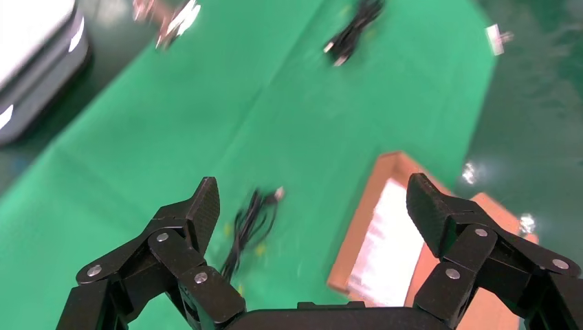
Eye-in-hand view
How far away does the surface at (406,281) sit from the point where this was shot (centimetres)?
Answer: 51.7 centimetres
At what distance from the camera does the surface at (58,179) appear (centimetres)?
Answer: 31.0 centimetres
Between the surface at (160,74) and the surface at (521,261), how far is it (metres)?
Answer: 0.389 metres
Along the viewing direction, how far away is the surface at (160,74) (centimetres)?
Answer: 36.7 centimetres
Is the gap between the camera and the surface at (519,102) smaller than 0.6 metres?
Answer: no
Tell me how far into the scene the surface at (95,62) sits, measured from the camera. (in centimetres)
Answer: 34.0 centimetres
